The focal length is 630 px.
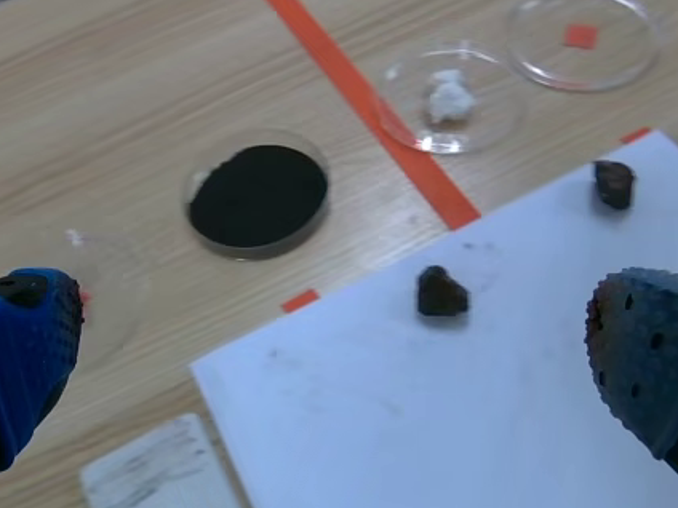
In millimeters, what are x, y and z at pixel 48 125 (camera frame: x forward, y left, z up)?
(435, 205, 91)

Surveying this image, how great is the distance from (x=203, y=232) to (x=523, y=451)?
0.689ft

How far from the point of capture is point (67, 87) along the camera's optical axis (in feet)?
1.49

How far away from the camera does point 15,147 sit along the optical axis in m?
0.42

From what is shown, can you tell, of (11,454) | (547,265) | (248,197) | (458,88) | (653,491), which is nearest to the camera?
(11,454)

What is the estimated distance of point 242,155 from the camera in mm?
401

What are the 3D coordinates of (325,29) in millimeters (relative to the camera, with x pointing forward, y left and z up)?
(466, 11, 161)

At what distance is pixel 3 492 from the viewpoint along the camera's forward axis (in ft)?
0.95

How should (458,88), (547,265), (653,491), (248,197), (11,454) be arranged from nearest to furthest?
(11,454), (653,491), (547,265), (248,197), (458,88)

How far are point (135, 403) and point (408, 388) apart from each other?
0.14 meters

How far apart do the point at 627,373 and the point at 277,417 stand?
0.740 feet

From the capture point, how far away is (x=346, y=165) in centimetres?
39.4

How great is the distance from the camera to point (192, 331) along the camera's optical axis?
13.23 inches

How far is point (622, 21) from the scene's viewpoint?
446 mm

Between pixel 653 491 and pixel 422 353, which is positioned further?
pixel 422 353

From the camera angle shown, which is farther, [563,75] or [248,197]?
[563,75]

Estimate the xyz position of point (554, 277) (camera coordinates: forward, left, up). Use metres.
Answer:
(0.342, -0.112, -0.013)

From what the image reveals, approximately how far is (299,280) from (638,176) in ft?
0.66

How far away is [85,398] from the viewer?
0.32m

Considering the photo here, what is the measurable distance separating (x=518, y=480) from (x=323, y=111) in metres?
0.26

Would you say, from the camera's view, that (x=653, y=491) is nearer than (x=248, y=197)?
Yes

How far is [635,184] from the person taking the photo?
36.1 centimetres

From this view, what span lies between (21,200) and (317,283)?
20.8 cm
